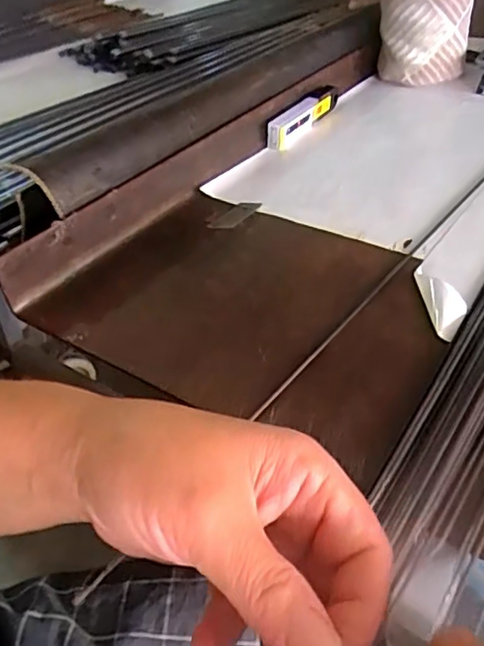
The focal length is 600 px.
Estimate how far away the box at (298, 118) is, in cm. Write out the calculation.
Opposite edges: (266, 143), (337, 94)
Actual size ~ 8.3 cm
Size in pixels = sqrt((337 - 266)**2 + (143 - 94)**2) = 86 px
Depth = focal length * actual size / size in pixels = 600 * 8.3 / 86 = 57.9 cm
